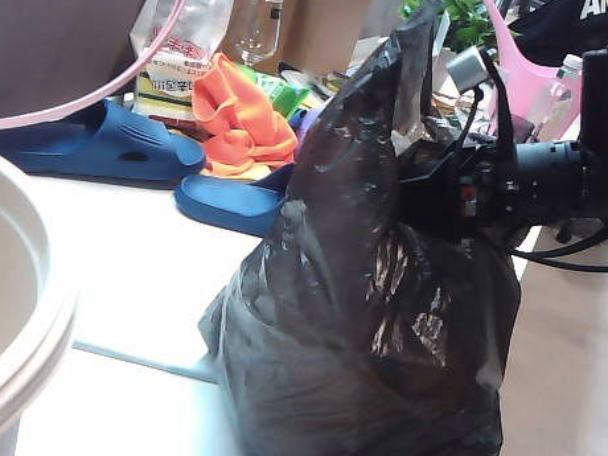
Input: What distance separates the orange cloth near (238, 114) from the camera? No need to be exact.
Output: 90cm
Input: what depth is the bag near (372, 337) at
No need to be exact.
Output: 36cm
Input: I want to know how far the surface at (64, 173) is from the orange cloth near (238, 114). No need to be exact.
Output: 26cm
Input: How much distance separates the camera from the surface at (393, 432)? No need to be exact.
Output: 38cm
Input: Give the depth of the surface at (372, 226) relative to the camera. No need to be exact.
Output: 36cm
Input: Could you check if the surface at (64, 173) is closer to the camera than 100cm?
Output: yes
